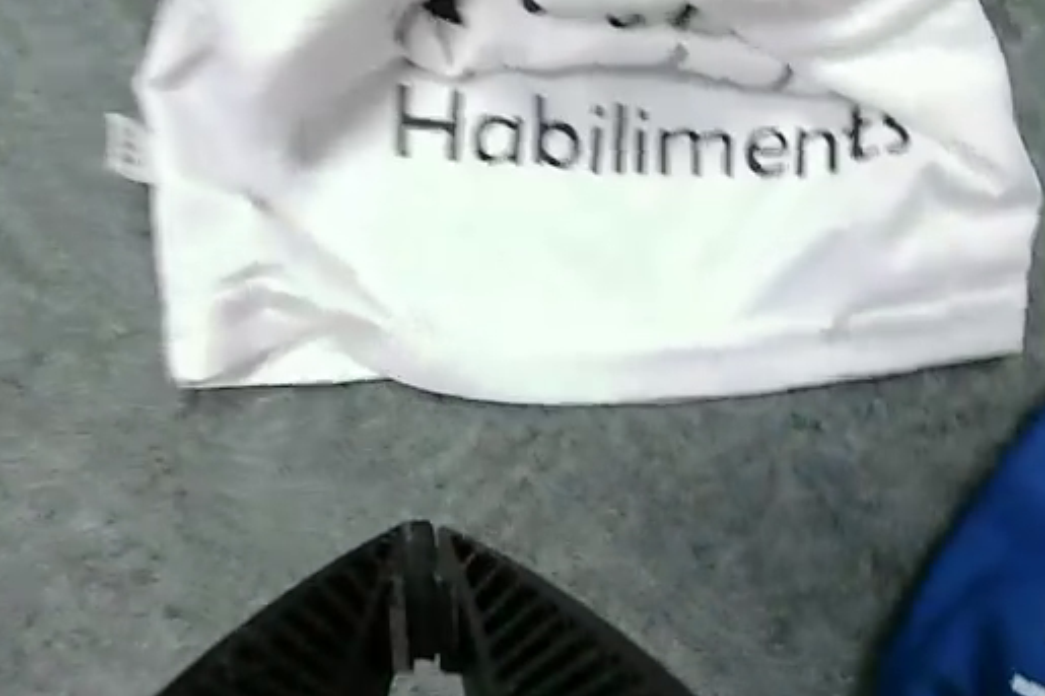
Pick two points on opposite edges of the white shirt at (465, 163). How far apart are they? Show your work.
Actual size ≈ 22.6 cm
Opposite edges: (134, 163), (1031, 163)
Size in pixels = 1031 - 134 = 897 px
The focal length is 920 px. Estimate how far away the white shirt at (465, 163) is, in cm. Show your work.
Depth = focal length * actual size / size in pixels = 920 * 22.6 / 897 = 23.2 cm
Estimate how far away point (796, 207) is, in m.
0.23
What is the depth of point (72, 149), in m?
0.23
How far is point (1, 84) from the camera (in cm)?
23.0
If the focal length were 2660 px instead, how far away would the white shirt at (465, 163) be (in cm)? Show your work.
Depth = focal length * actual size / size in pixels = 2660 * 22.6 / 897 = 67.0 cm
